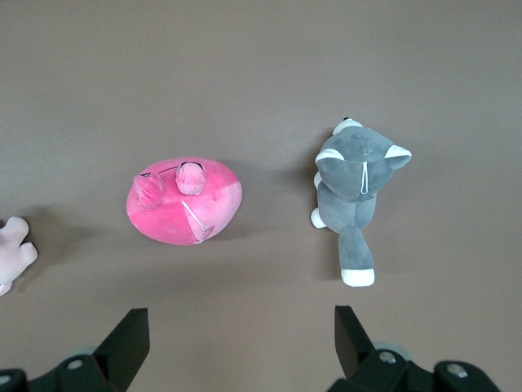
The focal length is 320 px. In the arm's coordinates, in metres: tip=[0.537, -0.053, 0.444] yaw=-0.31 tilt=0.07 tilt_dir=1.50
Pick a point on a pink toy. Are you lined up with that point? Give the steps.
Pink toy: at (183, 200)
Going straight down, the gripper lands at: (259, 217)
Offset right in the picture ~ -0.106 m
Offset up in the picture ~ 0.043 m
Picture right, in the arm's axes = (cos(yaw), sin(yaw)) = (cos(-0.31), sin(-0.31)) = (0.952, -0.305)
Picture up, in the arm's axes = (-sin(yaw), cos(yaw)) = (0.305, 0.952)
Move = offset right * picture right + offset up * picture up = -0.106 * (0.952, -0.305) + 0.043 * (0.305, 0.952) = (-0.088, 0.073) m
New position = tip + move = (0.537, -0.053) + (-0.088, 0.073) = (0.449, 0.020) m
Distance to move = sqrt((-0.088)**2 + 0.073**2) = 0.114 m
Lined up (within 0.02 m)? 0.114 >= 0.02, so no
